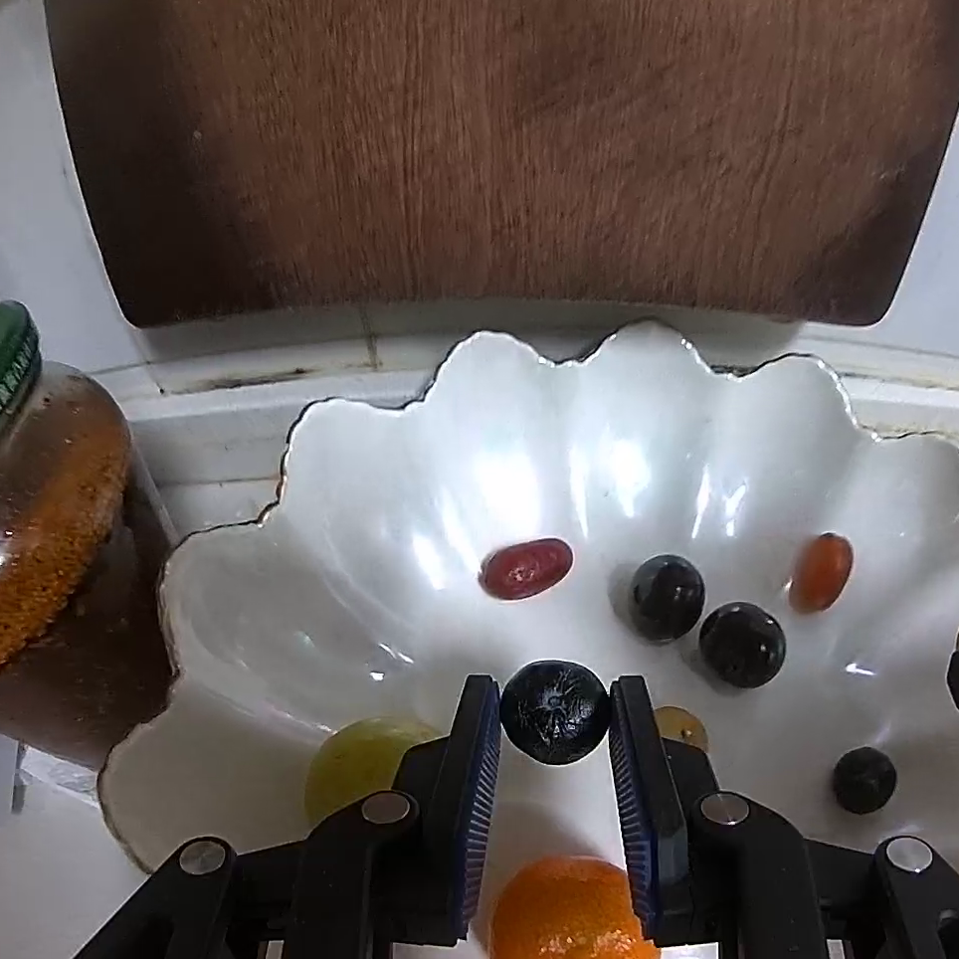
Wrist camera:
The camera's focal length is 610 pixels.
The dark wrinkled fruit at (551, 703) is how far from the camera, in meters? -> The camera is 0.117 meters from the dark wrinkled fruit at (551, 703).
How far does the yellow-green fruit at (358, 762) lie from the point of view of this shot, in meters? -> Roughly 0.137 meters.
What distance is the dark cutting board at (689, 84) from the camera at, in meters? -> Roughly 0.125 meters from the viewpoint.
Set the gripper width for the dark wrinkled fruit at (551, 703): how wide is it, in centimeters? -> I'd estimate 2.2 centimeters.
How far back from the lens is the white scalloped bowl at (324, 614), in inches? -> Maybe 7.0 inches.
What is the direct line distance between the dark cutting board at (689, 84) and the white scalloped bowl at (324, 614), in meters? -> ~0.185 meters
